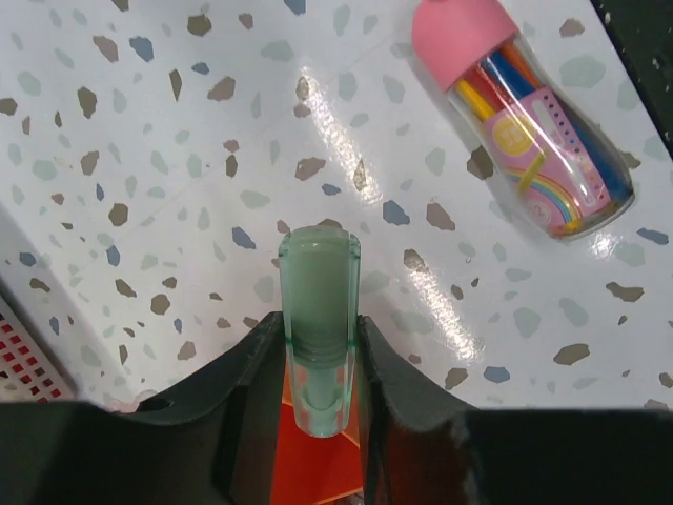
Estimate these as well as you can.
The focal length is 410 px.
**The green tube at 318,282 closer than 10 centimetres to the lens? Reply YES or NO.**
NO

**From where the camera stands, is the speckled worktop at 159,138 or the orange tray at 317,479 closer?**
It looks like the orange tray is nearer.

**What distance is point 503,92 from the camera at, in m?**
Roughly 0.184 metres.

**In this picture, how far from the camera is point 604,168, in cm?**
Close to 17.8 centimetres.

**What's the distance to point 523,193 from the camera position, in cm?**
Its depth is about 19.8 centimetres.

